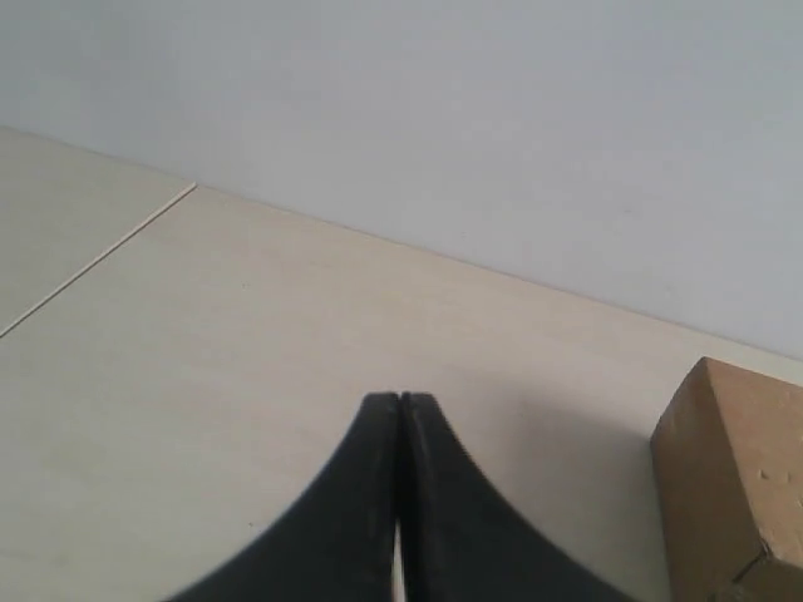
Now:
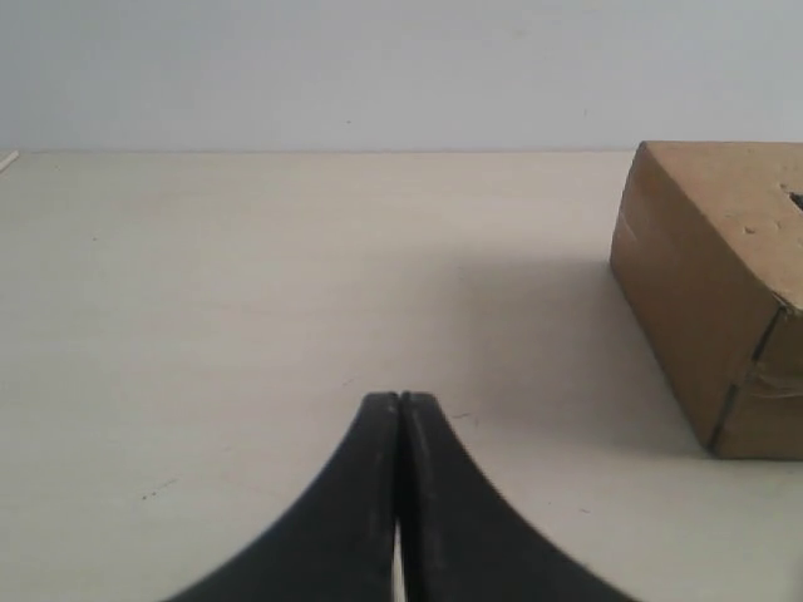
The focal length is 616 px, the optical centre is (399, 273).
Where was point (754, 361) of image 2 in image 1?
[734, 583]
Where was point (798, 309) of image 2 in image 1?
[776, 558]
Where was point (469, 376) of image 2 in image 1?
hidden
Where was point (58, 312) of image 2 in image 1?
[209, 346]
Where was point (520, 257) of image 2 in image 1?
[575, 410]
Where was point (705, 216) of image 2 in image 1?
[732, 449]
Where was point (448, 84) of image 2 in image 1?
[556, 233]
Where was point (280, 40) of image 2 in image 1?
[429, 163]
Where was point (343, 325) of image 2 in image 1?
hidden
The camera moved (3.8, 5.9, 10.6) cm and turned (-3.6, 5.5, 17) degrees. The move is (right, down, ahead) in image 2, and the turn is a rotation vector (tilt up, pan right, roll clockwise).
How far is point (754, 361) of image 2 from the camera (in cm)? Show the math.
Same point in image 1: (734, 583)
Lens distortion: small
Corrected for the turn = (734, 583) rotated by (3.6, -5.5, -17) degrees = (719, 429)
Parallax in y = 429 - 361 = 68 px
Pixels from centre = 429 - 273 = 156 px
Depth = (focal length * move down - pixels from centre * move ahead) / parallax = (616 * 5.9 - 156 * 10.6) / 68 = (3634.4 - 1653.6) / 68 = 1980.8 / 68 = 29.1 cm
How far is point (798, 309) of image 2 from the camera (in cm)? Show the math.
Same point in image 1: (776, 558)
Lens distortion: small
Corrected for the turn = (776, 558) rotated by (3.6, -5.5, -17) degrees = (748, 395)
Parallax in y = 395 - 309 = 86 px
Pixels from centre = 395 - 273 = 122 px
Depth = (focal length * move down - pixels from centre * move ahead) / parallax = (616 * 5.9 - 122 * 10.6) / 86 = (3634.4 - 1293.2) / 86 = 2341.2 / 86 = 27.2 cm
